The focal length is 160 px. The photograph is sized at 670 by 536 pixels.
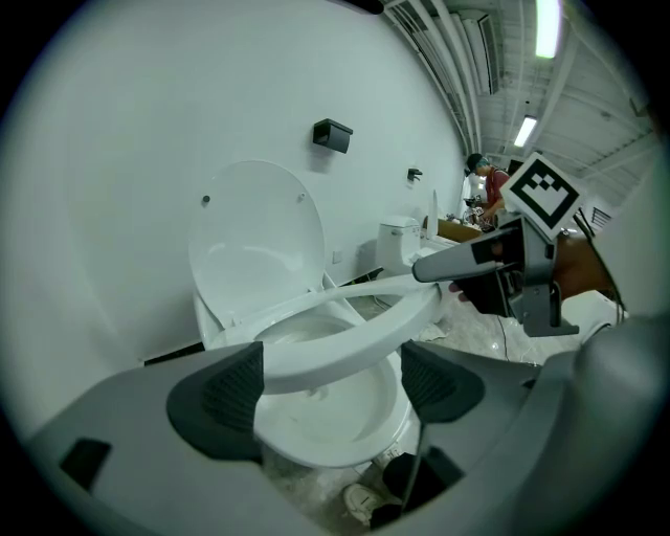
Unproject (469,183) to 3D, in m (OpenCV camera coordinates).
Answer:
(4.157, -2.512, 3.539)

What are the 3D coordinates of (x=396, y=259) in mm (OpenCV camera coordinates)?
(425, -49, 999)

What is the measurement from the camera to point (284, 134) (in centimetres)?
54.6

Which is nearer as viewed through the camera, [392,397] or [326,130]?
[392,397]

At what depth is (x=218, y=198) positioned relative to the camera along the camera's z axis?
290 millimetres

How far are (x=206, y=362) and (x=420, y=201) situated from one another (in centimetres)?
218.7

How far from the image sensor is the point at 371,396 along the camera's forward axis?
1.095 ft

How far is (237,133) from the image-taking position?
432mm

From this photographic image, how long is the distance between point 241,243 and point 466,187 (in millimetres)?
5599

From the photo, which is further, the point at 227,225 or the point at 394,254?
the point at 394,254

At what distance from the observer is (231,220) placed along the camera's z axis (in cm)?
32.3

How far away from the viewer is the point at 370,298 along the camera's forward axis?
1.241 metres

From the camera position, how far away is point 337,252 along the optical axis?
3.486ft

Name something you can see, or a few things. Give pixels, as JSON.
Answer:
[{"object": "toilet seat", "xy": [344, 340]}]

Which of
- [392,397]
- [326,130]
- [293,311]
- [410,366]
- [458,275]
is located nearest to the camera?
[410,366]

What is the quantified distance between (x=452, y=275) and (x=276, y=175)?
0.433m

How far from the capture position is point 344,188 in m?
0.893

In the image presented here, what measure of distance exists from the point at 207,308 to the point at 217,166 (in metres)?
0.500
